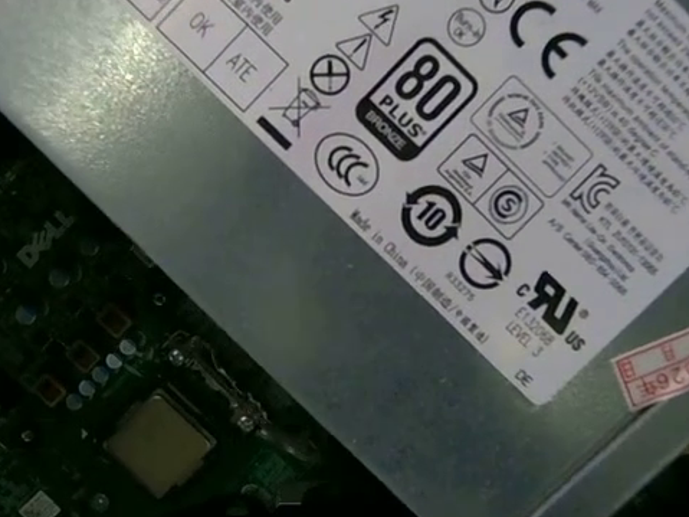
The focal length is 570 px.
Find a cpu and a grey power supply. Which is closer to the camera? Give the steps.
Cpu: pixel (161, 442), depth ≈ 21.0 cm
Grey power supply: pixel (147, 162), depth ≈ 6.5 cm
Comparison: 6.5 < 21.0
Answer: grey power supply
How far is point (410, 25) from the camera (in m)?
0.063
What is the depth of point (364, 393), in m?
0.067
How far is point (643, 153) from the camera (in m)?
0.063
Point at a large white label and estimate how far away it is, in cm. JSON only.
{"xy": [433, 104], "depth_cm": 6.3}
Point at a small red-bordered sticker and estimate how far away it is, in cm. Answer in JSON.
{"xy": [681, 360], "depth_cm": 6.5}
